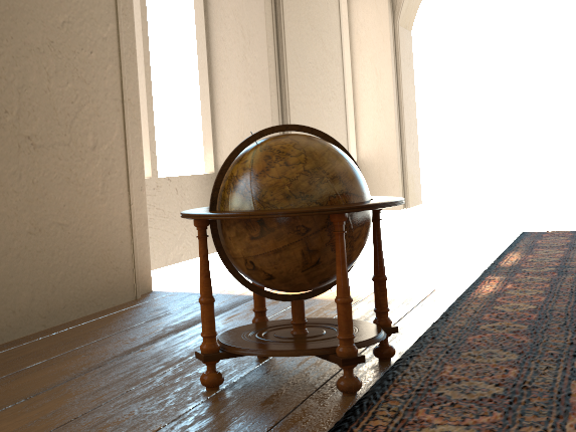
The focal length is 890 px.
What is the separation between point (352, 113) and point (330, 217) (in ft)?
51.7

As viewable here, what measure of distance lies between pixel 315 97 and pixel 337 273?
979cm

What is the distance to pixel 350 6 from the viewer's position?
2009 centimetres

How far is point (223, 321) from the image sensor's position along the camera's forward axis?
23.1ft

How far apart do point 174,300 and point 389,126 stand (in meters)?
12.5

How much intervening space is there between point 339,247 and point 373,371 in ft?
3.05

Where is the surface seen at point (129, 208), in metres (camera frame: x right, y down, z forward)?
(-1.53, -0.07, 8.50)

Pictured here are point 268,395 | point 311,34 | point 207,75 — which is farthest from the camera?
point 311,34

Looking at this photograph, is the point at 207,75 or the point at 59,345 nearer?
the point at 59,345

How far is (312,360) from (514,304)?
213 cm

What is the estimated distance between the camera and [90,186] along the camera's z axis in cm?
786

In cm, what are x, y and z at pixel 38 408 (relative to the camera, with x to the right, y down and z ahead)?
(-133, 103, 472)

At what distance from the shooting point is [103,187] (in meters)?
8.05

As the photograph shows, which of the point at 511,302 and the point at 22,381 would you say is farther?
the point at 511,302

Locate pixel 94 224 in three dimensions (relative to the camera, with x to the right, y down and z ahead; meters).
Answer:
(-1.73, 0.08, 7.91)

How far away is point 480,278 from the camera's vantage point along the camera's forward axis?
27.8 feet

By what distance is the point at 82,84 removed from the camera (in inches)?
307

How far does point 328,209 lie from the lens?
4.53 m

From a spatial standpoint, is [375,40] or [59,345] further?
[375,40]

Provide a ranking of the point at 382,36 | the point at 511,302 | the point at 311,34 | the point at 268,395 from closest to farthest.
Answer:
the point at 268,395, the point at 511,302, the point at 311,34, the point at 382,36

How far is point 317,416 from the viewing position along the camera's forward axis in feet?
14.2

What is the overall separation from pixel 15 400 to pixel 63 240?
2680 mm

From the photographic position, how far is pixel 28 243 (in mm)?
6969
